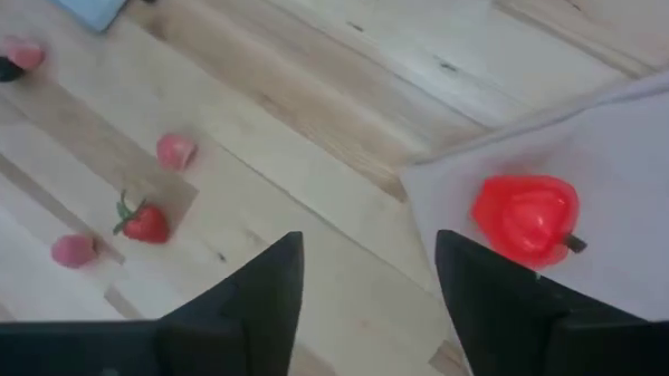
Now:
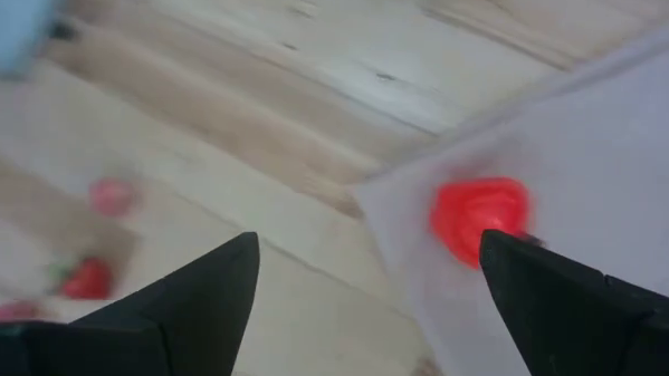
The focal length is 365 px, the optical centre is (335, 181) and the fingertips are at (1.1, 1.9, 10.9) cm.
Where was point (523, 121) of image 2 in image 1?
[582, 123]
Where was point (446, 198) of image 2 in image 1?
[491, 191]
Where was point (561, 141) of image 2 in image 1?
[618, 148]
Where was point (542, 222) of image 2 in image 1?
[583, 225]
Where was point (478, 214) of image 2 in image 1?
[522, 211]
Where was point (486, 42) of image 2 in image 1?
[556, 43]
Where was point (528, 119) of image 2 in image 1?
[588, 123]
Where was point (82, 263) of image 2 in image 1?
[146, 209]
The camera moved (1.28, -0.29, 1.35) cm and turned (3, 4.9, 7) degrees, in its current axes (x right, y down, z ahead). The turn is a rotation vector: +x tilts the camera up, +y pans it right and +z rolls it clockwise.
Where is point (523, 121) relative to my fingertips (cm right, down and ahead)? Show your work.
Same point in image 1: (582, 123)
Lens distortion: small
Without the rotation = (582, 123) rotated by (-3, -4.9, -7) degrees = (530, 119)
Parallax in x = 530 - 523 = 7 px, too small to triangulate
Estimated depth ~ 24.2 cm
Right of the camera = (x - centre x) * depth / focal length = (523 - 335) * 24.2 / 365 = 12.5 cm
Down from the camera = (y - centre y) * depth / focal length = (121 - 181) * 24.2 / 365 = -4.0 cm
Offset = (right, down, depth) - fingertips = (12.5, -4.0, 24.2) - (1.1, 1.9, 10.9) = (11.4, -5.9, 13.3) cm
Between the fingers? no
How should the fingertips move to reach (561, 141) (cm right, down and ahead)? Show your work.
Same point in image 1: (618, 148)
Lens distortion: small
Without the rotation = (618, 148) rotated by (-3, -4.9, -7) degrees = (565, 138)
Parallax in x = 565 - 561 = 4 px, too small to triangulate
Estimated depth ~ 23.9 cm
Right of the camera = (x - centre x) * depth / focal length = (561 - 335) * 23.9 / 365 = 14.8 cm
Down from the camera = (y - centre y) * depth / focal length = (141 - 181) * 23.9 / 365 = -2.6 cm
Offset = (right, down, depth) - fingertips = (14.8, -2.6, 23.9) - (1.1, 1.9, 10.9) = (13.7, -4.5, 13.0) cm
Between the fingers? no
